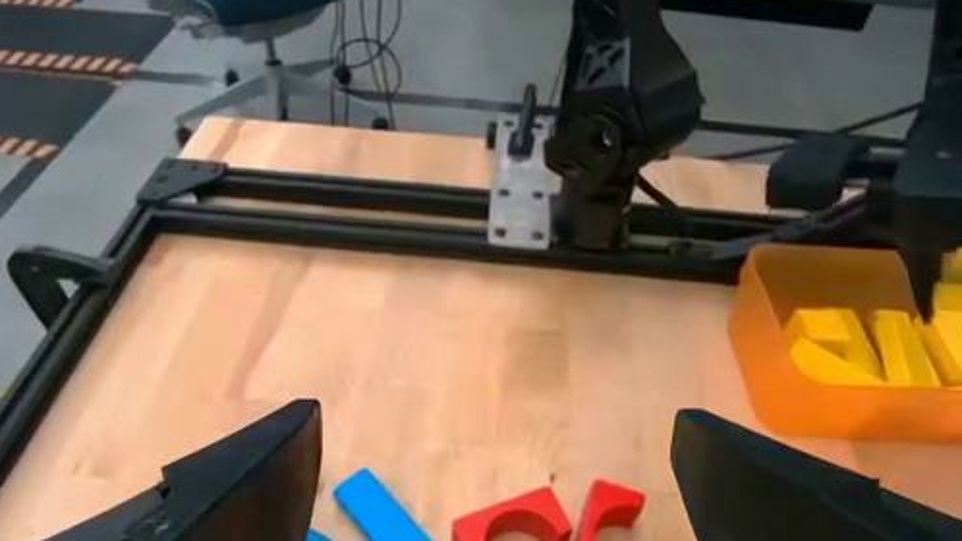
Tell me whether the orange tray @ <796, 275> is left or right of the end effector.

right

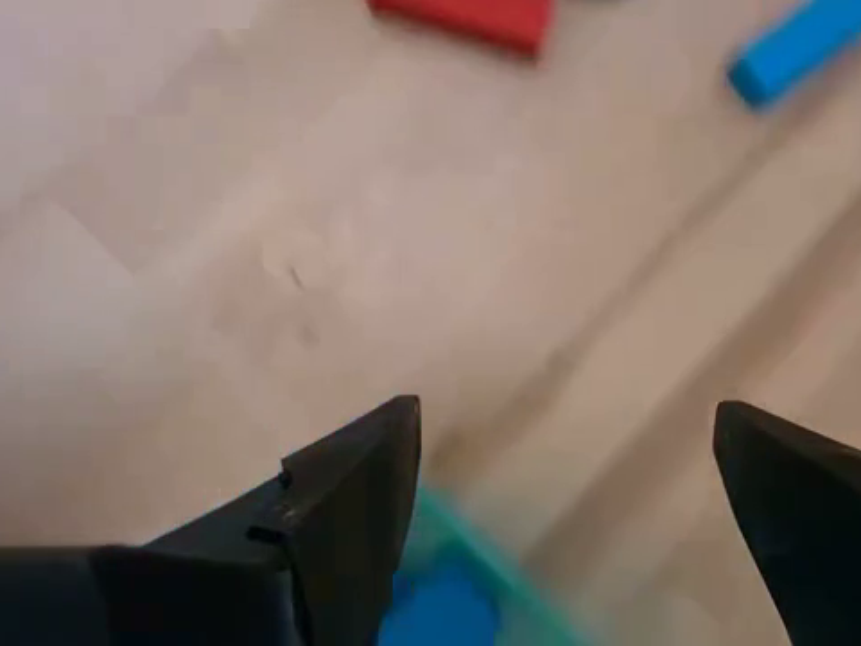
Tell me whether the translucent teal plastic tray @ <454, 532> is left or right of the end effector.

left

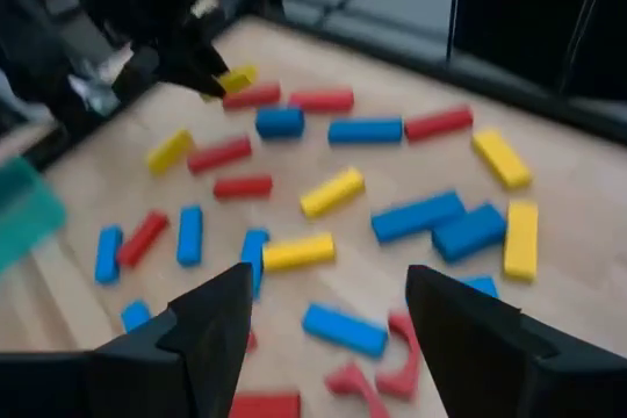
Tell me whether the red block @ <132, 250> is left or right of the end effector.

left

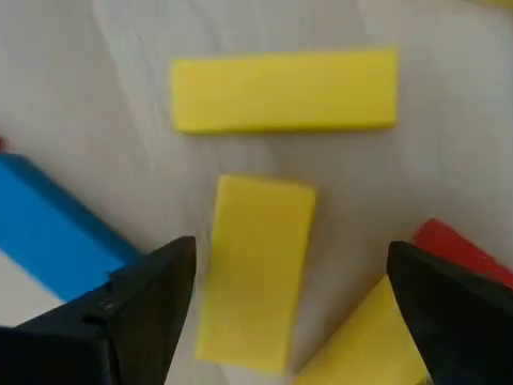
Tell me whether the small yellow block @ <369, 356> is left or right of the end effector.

right

